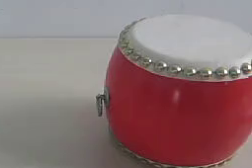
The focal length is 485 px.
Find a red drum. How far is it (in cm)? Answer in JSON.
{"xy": [185, 95], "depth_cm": 37.6}
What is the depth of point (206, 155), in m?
0.409
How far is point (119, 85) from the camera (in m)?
0.415
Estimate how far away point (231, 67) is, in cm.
37.6
